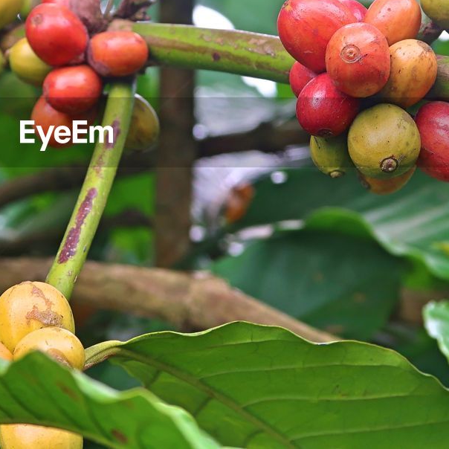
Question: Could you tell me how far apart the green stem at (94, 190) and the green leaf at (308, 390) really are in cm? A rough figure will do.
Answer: I get 5 centimetres.

